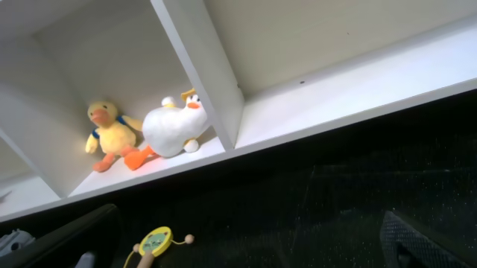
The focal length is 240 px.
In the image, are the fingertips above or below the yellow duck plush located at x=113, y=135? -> below
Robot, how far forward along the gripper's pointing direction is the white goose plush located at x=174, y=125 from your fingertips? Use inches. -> 9.4 in
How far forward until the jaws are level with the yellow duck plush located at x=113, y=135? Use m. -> 0.321 m
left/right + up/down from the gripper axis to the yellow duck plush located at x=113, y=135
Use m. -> left 0.234 m / down 0.134 m
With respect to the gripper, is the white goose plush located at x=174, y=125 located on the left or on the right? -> left
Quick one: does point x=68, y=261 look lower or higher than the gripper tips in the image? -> lower
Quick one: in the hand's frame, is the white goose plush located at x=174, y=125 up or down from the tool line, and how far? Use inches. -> down 2.9 in
